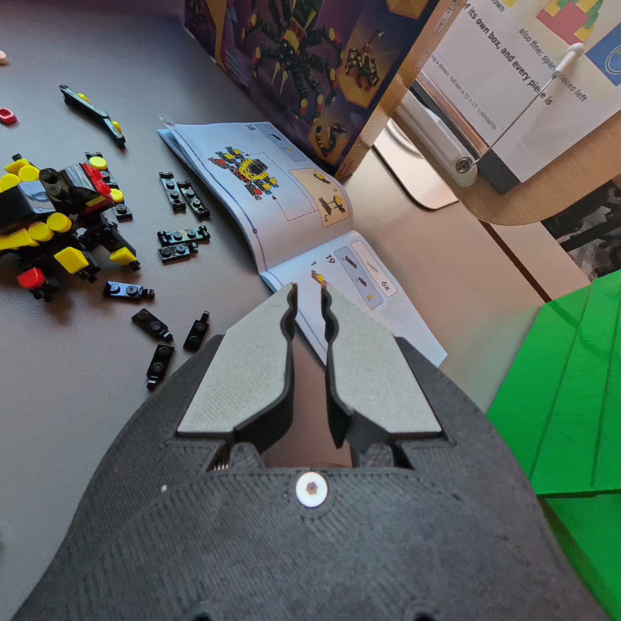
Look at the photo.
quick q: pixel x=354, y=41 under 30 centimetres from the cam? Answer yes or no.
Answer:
Yes.
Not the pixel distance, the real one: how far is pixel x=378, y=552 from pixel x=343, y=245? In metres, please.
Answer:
0.195 metres.
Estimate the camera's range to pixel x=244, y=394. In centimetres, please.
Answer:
7.3 centimetres.
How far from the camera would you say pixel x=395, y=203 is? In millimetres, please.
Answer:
277 millimetres.
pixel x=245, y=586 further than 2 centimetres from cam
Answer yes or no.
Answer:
Yes.
